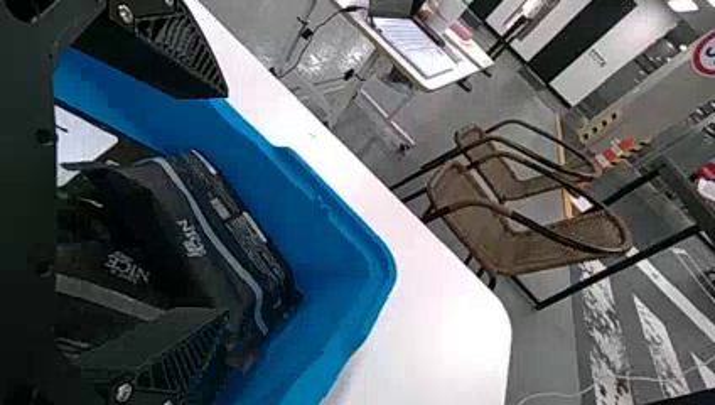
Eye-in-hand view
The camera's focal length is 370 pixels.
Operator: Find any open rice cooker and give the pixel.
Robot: I can't see the open rice cooker here.
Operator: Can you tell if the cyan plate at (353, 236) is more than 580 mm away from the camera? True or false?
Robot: I don't see the cyan plate anywhere in the frame.
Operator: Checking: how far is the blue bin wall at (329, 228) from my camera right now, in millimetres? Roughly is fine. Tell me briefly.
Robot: Looks like 251 mm.
